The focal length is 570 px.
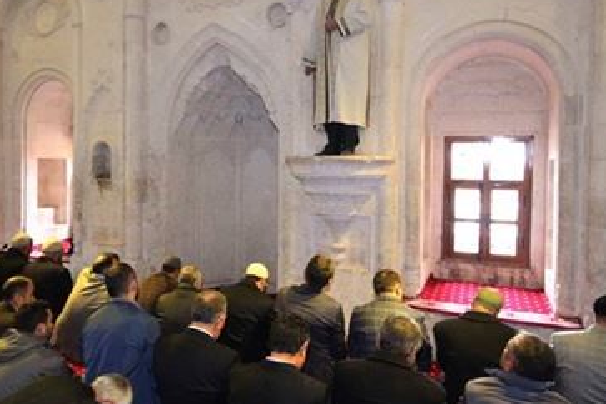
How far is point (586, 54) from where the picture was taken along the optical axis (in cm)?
565

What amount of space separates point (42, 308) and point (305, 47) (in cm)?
415

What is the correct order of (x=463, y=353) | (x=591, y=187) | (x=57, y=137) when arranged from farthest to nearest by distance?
(x=57, y=137), (x=591, y=187), (x=463, y=353)

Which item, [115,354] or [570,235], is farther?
[570,235]

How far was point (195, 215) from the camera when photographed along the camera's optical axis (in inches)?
314

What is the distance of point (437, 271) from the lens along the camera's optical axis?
24.4ft

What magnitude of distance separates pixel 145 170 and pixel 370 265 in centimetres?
325

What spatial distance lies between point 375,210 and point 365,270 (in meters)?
0.63

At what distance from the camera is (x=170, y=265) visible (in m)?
5.01

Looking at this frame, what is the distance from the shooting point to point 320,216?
6.09m

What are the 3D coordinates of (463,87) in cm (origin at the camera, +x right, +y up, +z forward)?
(194, 143, 733)

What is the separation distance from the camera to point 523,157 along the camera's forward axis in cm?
727

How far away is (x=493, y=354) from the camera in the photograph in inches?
140

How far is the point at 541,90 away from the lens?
23.1 feet

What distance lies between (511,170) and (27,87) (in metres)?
6.88

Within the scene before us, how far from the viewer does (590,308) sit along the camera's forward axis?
5.59 meters

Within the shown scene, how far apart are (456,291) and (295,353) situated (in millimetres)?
4395

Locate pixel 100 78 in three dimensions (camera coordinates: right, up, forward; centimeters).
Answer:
(-272, 166, 729)

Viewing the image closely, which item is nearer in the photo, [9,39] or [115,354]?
[115,354]

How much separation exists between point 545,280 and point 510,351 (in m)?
4.38

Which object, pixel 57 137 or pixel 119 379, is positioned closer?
pixel 119 379

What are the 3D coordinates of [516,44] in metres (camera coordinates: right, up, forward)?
(2.09, 1.59, 5.98)

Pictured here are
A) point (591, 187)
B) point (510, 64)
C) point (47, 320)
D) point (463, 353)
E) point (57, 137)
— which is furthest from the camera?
point (57, 137)
